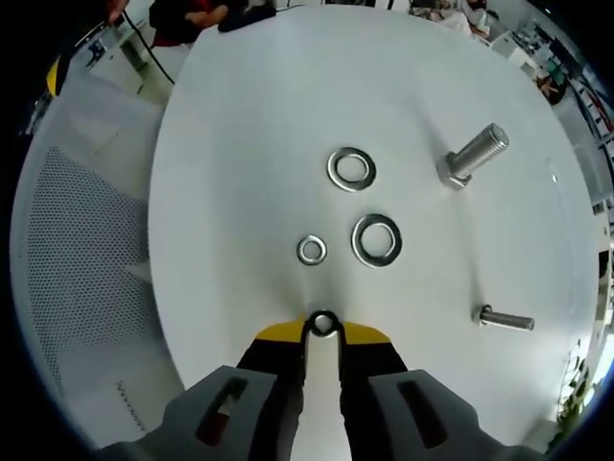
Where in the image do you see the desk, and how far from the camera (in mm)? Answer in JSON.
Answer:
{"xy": [240, 115], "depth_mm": 149}

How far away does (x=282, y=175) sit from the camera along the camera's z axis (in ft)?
0.455

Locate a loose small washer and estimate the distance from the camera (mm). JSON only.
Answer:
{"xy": [311, 250], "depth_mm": 130}

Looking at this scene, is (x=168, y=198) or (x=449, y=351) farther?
(x=168, y=198)

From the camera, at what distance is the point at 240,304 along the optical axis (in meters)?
0.124

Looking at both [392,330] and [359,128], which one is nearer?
[392,330]

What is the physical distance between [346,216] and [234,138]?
11.0 cm

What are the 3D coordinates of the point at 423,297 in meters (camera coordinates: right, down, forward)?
(0.077, 0.044, 0.124)

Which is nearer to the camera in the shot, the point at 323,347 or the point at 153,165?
the point at 323,347

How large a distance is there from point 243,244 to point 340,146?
10.0 cm

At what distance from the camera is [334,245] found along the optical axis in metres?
0.130

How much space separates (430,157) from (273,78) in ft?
0.549

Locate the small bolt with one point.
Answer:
[506,320]

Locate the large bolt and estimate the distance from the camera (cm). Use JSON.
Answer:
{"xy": [473, 156], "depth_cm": 10.2}

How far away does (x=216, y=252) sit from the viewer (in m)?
0.130

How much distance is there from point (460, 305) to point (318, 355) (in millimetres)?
114

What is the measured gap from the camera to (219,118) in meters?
0.150

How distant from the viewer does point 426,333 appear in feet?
0.391

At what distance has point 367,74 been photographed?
0.160 meters

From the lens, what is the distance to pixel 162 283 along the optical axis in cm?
12.5

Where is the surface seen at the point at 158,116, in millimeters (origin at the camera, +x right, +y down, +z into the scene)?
(-185, -140, 157)
